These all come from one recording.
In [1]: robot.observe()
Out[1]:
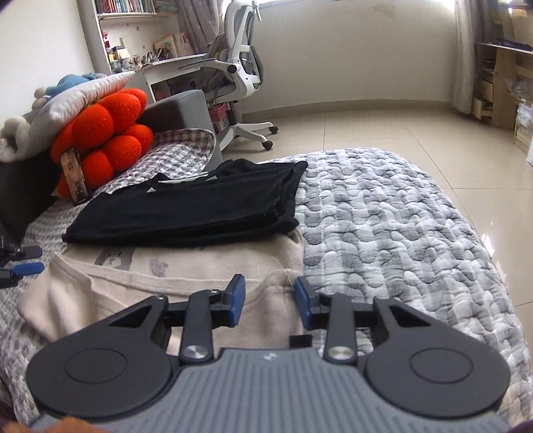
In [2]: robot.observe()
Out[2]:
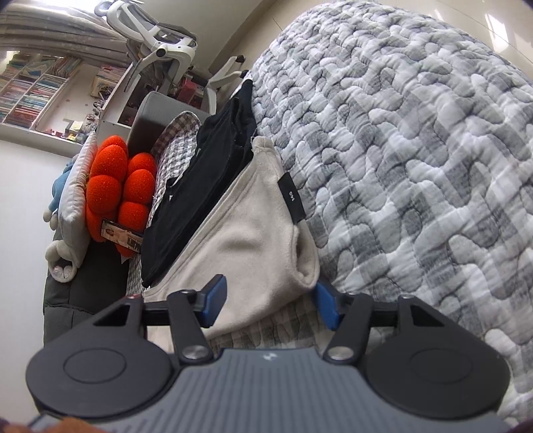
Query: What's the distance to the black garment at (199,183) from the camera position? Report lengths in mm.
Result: 338 mm
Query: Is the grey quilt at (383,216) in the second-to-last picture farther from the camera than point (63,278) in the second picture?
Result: No
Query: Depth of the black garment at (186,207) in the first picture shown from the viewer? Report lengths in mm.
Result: 311 mm
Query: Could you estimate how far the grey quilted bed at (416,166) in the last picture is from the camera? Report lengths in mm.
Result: 120 mm
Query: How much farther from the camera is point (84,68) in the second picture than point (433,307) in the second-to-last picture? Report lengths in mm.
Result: 1361 mm
